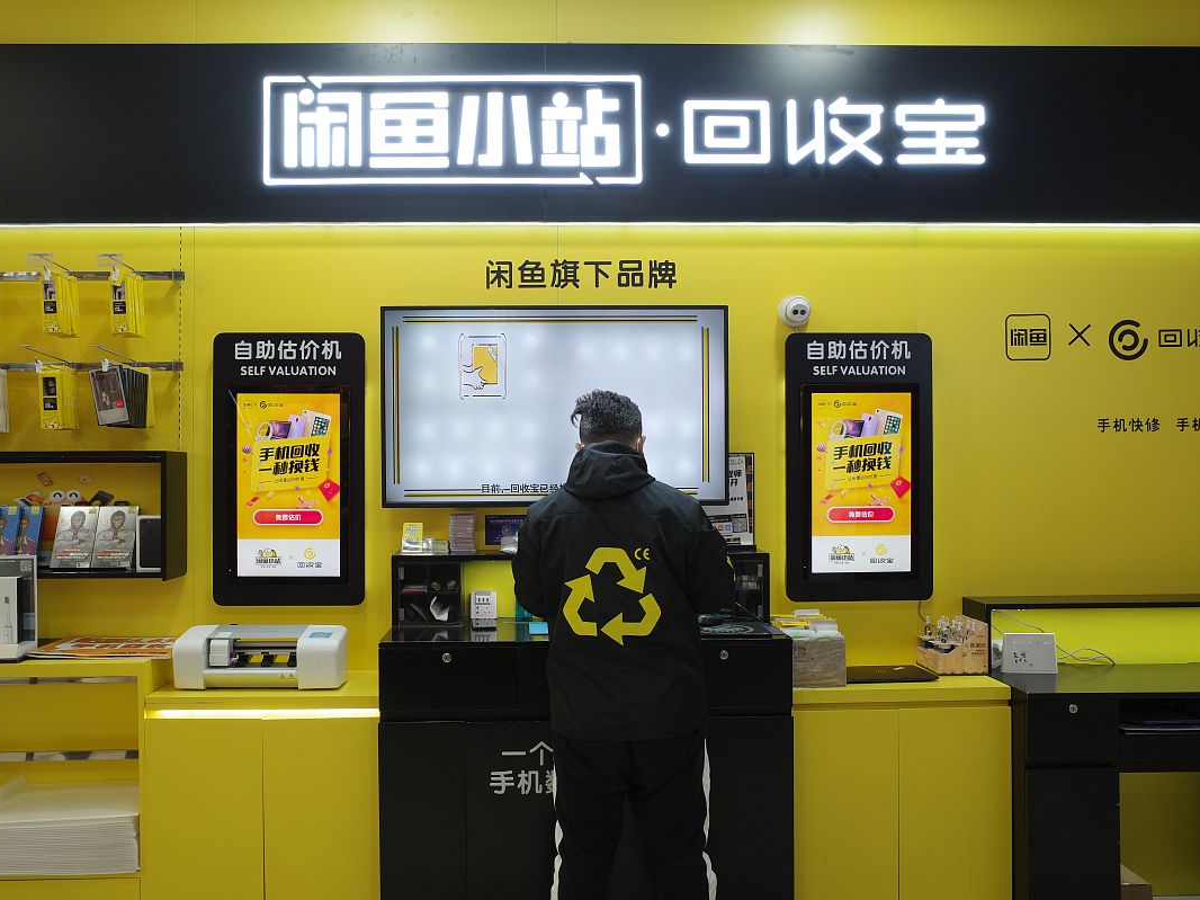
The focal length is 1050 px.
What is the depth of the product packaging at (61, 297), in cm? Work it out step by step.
Edge pixels: (56, 266), (60, 336)
Physical span ≈ 22.1 cm
Span in pixels = sqrt((60 - 56)^2 + (336 - 266)^2) = 70 px
Distance = focal length * physical span / span in pixels = 1050 * 22.1 / 70 = 331.5 cm
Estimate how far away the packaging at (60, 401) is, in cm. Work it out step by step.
Edge pixels: (56, 365), (58, 431)
Physical span ≈ 20.9 cm
Span in pixels = sqrt((58 - 56)^2 + (431 - 365)^2) = 66 px
Distance = focal length * physical span / span in pixels = 1050 * 20.9 / 66 = 332.5 cm
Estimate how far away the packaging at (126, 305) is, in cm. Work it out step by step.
Edge pixels: (125, 265), (127, 336)
Physical span ≈ 22.5 cm
Span in pixels = sqrt((127 - 125)^2 + (336 - 265)^2) = 71 px
Distance = focal length * physical span / span in pixels = 1050 * 22.5 / 71 = 332.7 cm
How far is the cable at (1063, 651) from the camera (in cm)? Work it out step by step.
Edge pixels: (993, 633), (1116, 660)
Physical span ≈ 41.5 cm
Span in pixels = sqrt((1116 - 993)^2 + (660 - 633)^2) = 126 px
Distance = focal length * physical span / span in pixels = 1050 * 41.5 / 126 = 345.8 cm
